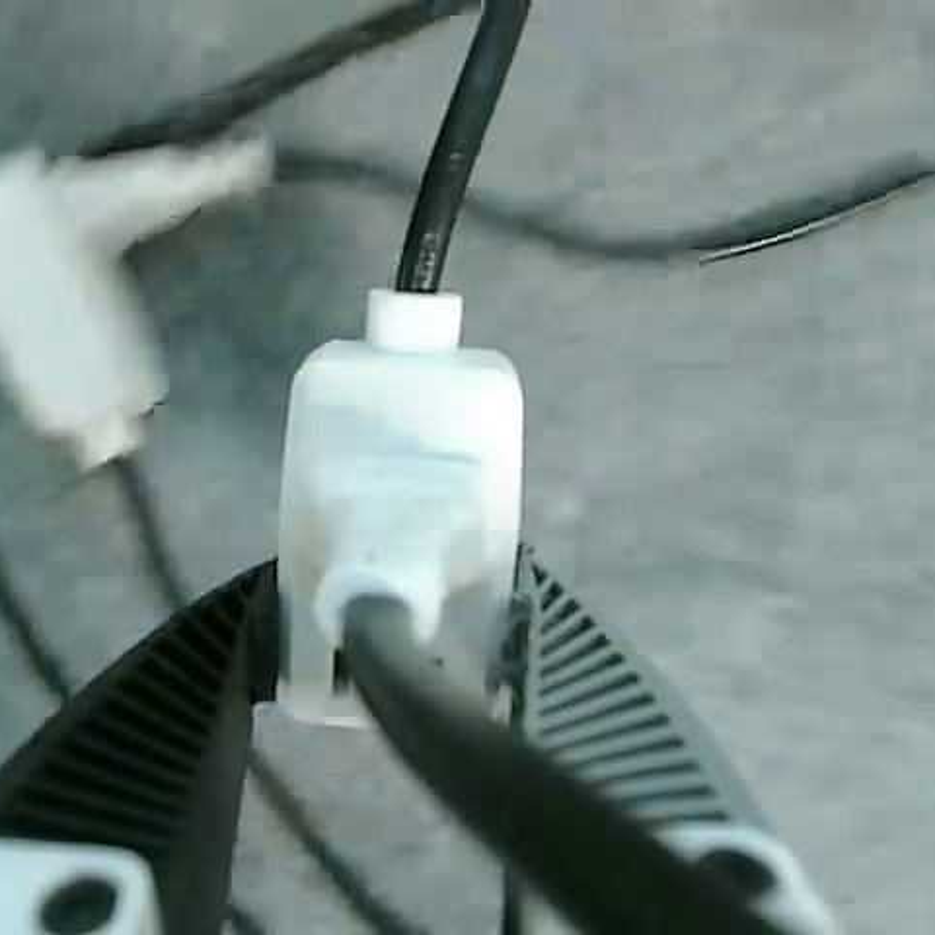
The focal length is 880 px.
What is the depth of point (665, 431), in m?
0.208
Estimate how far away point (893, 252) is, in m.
0.185
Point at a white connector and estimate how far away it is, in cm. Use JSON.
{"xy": [406, 419], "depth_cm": 11.9}
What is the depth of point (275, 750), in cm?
25.4
